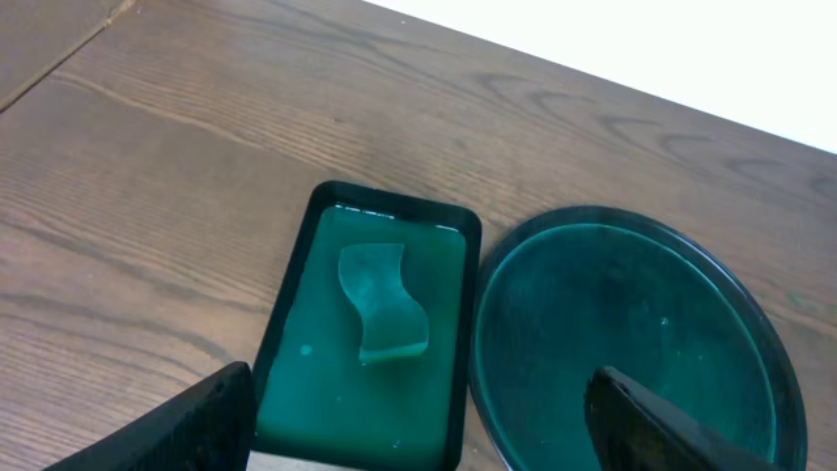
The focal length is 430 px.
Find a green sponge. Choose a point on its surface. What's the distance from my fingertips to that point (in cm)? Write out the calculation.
Where the fingertips would meet: at (417, 386), depth ≈ 9.5 cm
Green sponge: at (394, 315), depth ≈ 41.5 cm
Forward = object depth − fingertip depth = 41.5 − 9.5 = 32.0 cm
Right of the fingertips ≈ -2.5 cm
Down from the fingertips ≈ 4.4 cm
Straight-line distance = √(forward² + right² + down²) = √(32.0² + (-2.5)² + 4.4²) = 32.4 cm
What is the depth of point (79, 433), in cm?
35.5
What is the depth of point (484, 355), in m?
0.435
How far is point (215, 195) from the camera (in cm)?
48.4
